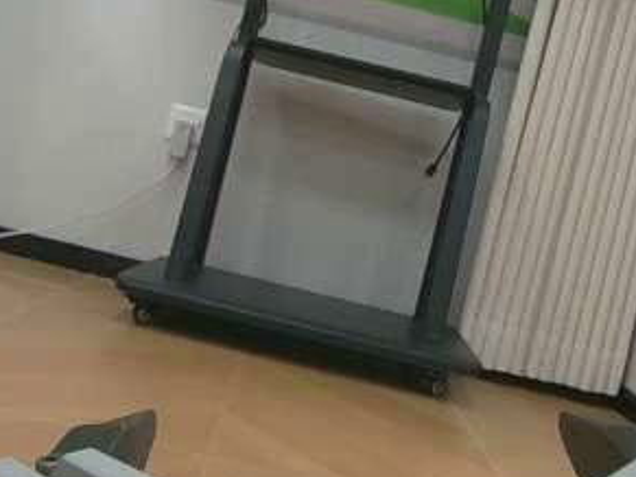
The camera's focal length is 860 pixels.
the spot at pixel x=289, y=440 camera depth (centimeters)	114.7
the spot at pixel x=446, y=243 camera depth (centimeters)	171.9
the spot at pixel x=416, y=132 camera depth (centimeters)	200.9
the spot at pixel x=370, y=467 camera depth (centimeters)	112.3
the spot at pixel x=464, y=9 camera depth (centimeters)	198.8
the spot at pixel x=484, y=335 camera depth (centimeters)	188.7
